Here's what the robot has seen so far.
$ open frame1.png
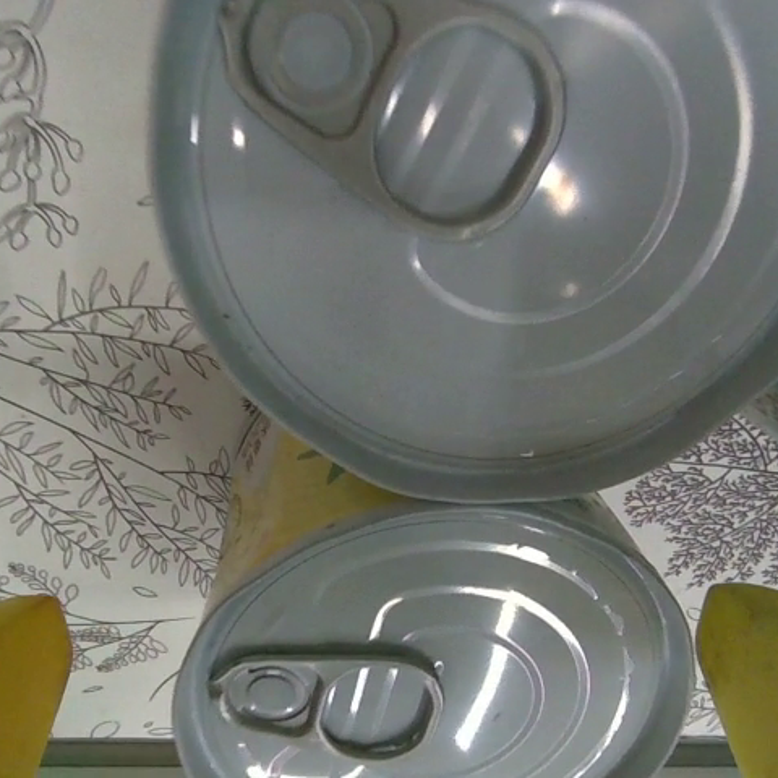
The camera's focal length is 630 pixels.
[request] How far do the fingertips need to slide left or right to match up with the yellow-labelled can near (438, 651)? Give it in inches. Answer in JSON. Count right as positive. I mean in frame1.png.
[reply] {"right_in": 0.3}
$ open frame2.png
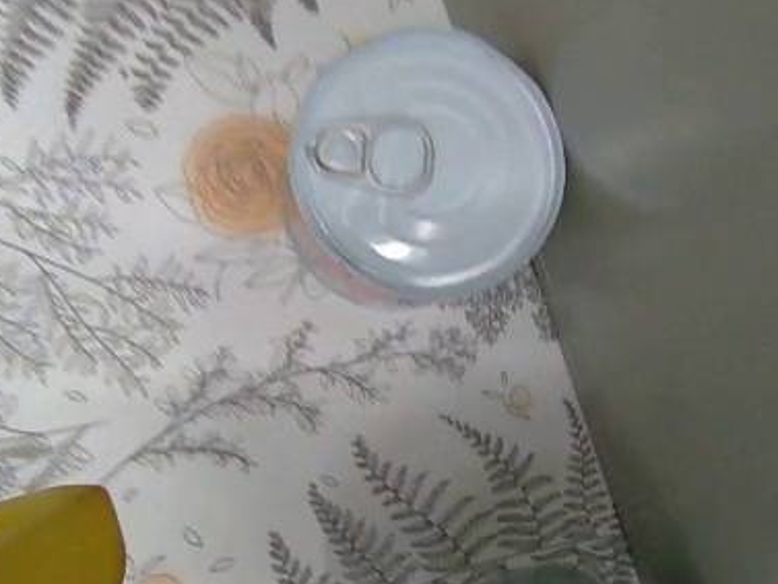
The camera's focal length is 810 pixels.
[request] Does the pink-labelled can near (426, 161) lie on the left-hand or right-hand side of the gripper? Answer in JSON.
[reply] {"answer": "left"}
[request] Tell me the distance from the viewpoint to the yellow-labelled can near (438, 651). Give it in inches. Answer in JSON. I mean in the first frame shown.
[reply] {"answer_in": 3.3}
